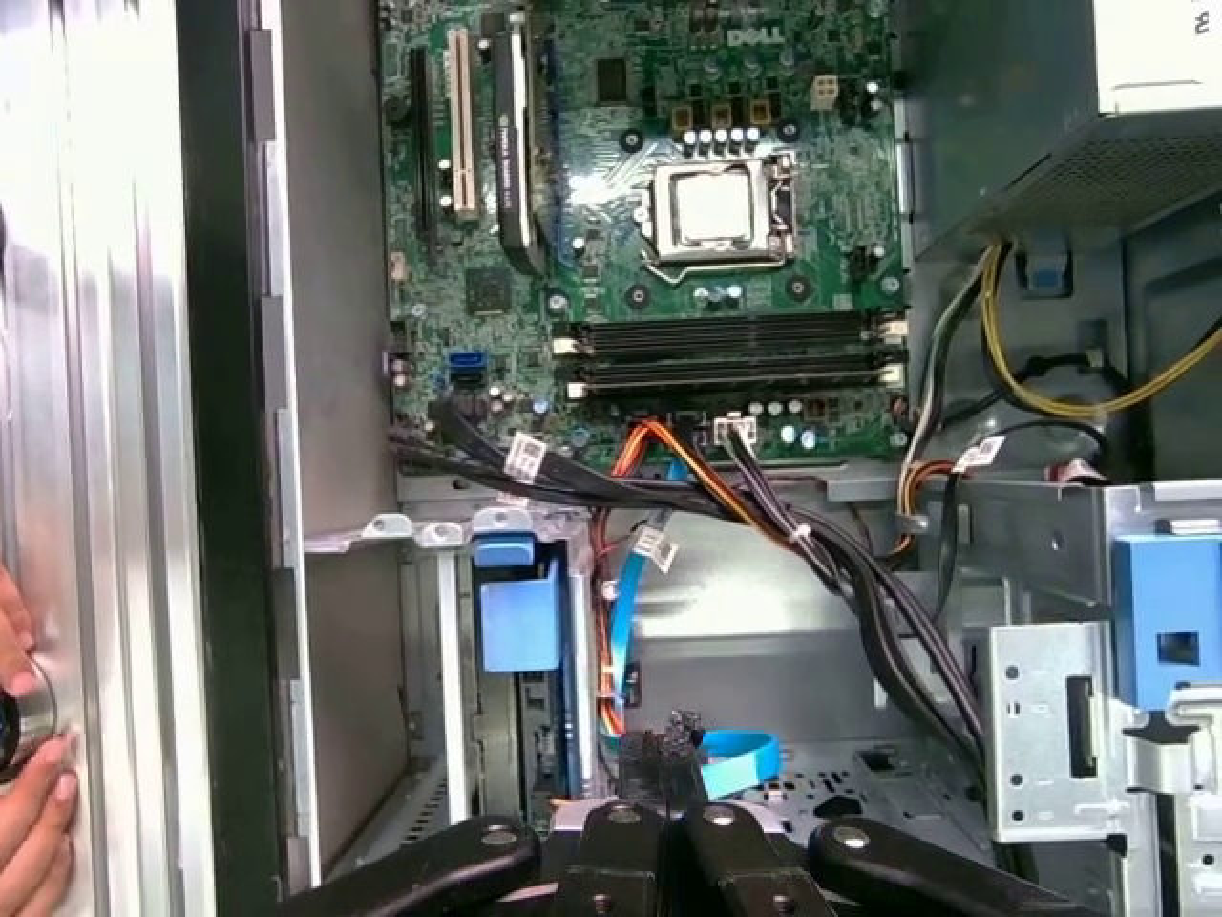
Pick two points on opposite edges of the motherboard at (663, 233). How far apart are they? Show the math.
Physical span ≈ 24.4 cm
Endpoints: (388, 233), (898, 233)
Span in pixels = 898 − 388 = 510 px
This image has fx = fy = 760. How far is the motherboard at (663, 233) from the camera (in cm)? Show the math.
Distance from the camera = focal length × physical span / span in pixels = 760 × 24.4 / 510 = 36.4 cm
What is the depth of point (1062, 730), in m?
0.209
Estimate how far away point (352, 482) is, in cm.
31.4
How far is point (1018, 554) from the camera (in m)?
0.260
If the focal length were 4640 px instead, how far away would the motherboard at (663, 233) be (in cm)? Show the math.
Distance from the camera = focal length × physical span / span in pixels = 4640 × 24.4 / 510 = 222.0 cm
